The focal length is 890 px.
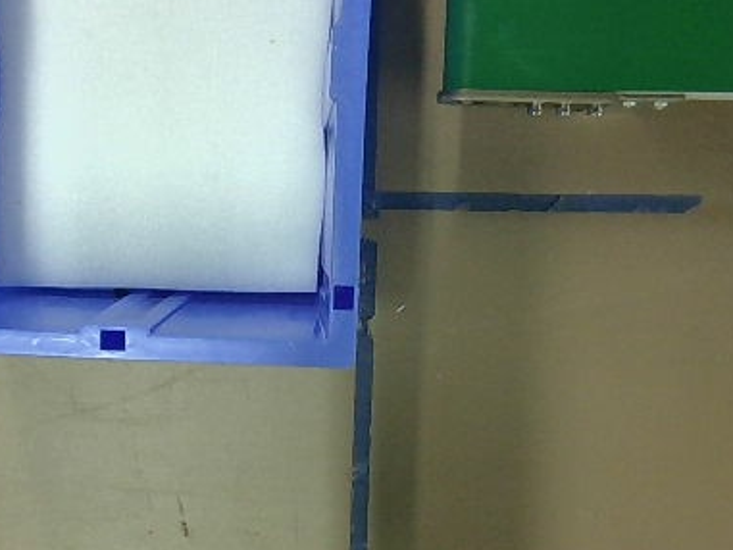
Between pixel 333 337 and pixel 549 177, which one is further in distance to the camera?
pixel 549 177

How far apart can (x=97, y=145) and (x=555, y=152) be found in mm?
251

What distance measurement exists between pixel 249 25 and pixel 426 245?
0.504ft

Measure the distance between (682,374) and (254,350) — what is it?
276mm

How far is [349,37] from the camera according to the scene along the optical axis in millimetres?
375

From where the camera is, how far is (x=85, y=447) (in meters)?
0.509

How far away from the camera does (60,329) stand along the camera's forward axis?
373 mm

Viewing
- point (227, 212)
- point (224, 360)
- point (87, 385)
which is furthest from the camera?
point (87, 385)

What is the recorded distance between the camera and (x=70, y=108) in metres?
0.460

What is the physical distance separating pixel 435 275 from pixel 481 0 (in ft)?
0.502

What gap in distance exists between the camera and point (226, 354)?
0.369m

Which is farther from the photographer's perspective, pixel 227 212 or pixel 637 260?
pixel 637 260

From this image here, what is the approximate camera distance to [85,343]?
0.362 m

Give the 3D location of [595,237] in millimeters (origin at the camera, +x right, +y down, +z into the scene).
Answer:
(128, -21, 517)

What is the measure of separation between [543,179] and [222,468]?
0.248 metres

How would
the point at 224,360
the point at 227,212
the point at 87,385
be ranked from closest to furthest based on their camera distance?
the point at 224,360, the point at 227,212, the point at 87,385

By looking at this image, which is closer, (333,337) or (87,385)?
(333,337)

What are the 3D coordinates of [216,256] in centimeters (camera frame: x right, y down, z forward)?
(-8.0, -1.0, 47.1)

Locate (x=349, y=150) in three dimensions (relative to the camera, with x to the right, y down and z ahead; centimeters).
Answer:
(-0.8, -5.2, 37.6)

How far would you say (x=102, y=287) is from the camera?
0.467m

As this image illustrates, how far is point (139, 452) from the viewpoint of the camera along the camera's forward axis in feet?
1.676

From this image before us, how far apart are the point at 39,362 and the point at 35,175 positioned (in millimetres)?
113

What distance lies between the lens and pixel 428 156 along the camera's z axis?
0.507m
